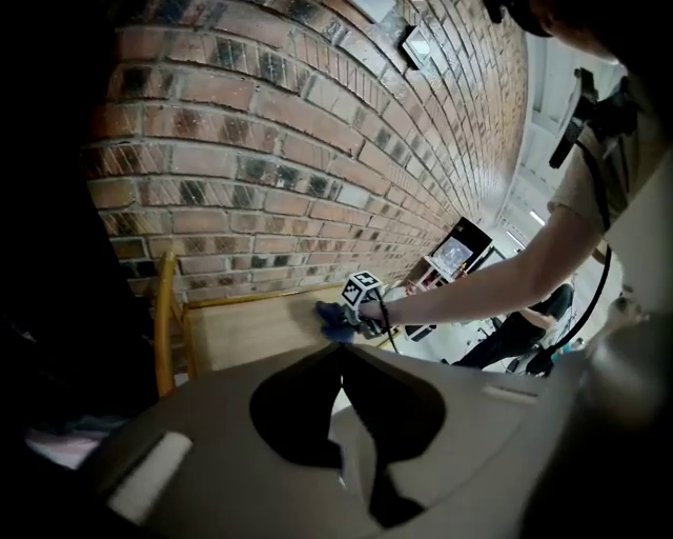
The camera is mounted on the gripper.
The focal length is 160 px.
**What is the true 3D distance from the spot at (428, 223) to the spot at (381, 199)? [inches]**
About 21.5 inches.

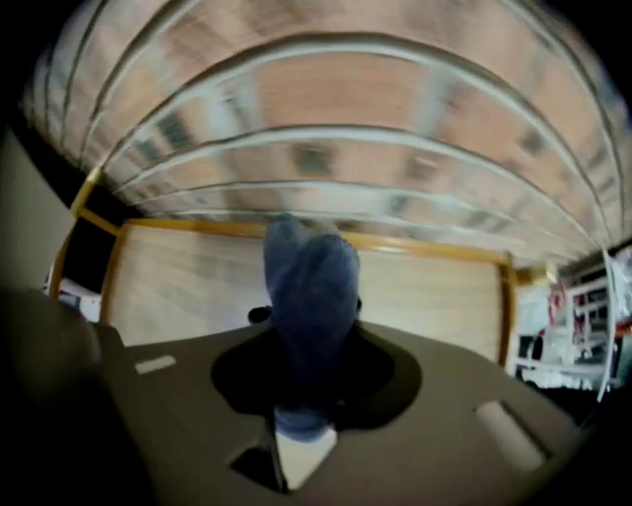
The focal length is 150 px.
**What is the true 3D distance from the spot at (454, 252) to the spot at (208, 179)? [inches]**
About 10.9 inches.

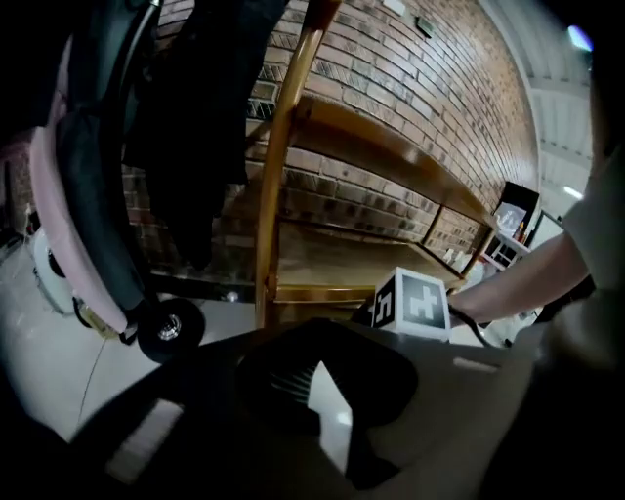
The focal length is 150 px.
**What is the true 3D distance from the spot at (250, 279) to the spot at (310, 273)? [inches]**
About 17.4 inches.

